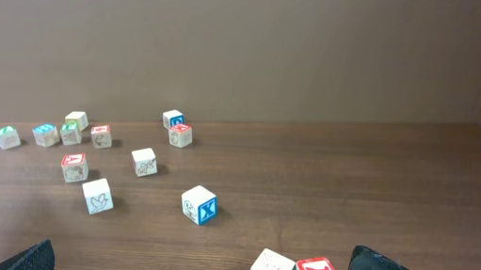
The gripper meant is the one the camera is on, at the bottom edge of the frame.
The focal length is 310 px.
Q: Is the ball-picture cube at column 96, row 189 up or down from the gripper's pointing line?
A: Down
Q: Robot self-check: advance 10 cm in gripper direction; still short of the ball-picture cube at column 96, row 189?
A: Yes
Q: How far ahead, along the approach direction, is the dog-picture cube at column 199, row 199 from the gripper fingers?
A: Around 21.9 cm
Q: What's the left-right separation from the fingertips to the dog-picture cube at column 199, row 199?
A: Left 0.4 cm
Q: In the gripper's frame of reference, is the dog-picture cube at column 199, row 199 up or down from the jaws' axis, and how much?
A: Down 12.6 cm
